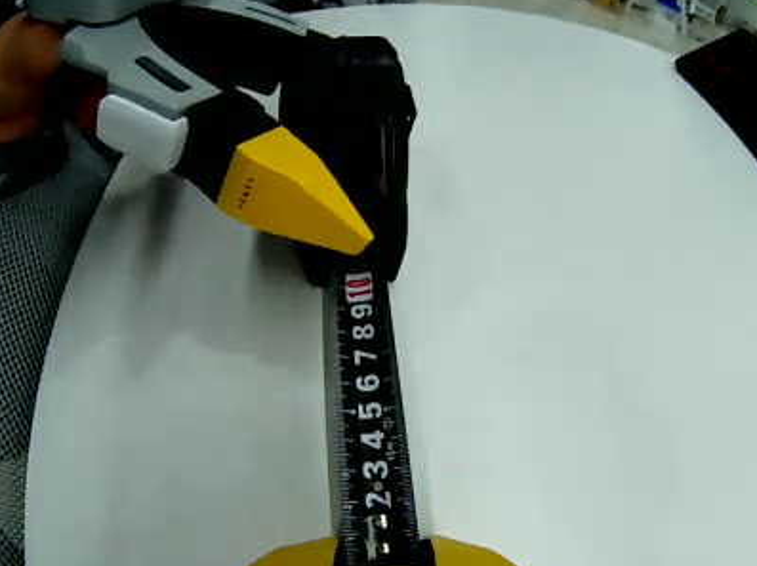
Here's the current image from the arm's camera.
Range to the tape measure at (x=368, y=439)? The depth is 11.8 cm.
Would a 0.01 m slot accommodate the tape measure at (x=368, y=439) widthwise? no
